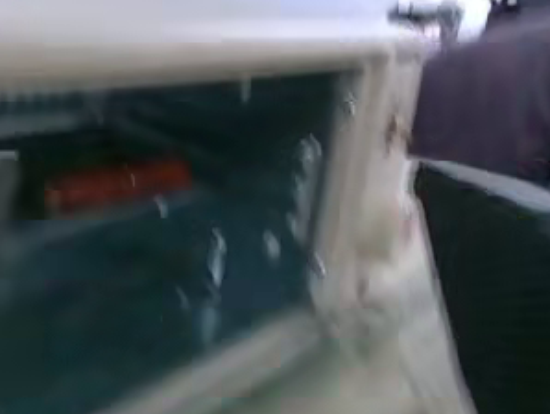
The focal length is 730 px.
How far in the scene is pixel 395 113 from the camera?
1.347 ft

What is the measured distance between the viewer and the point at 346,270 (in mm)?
446

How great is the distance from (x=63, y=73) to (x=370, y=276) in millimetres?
289

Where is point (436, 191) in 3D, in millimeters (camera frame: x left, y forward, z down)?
(-22, 106, -2)

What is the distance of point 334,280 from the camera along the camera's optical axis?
449mm

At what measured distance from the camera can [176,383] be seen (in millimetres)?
359

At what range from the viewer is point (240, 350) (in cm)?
40.4

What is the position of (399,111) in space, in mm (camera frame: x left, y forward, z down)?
(-67, 412, -53)

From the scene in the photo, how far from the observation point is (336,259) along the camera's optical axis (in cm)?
44.1

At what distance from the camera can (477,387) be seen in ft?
0.301

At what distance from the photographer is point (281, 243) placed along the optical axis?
0.450 meters

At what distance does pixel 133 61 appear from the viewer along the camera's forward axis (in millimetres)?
226

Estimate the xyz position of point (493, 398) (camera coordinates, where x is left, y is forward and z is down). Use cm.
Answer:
(-2.4, 8.8, 2.1)
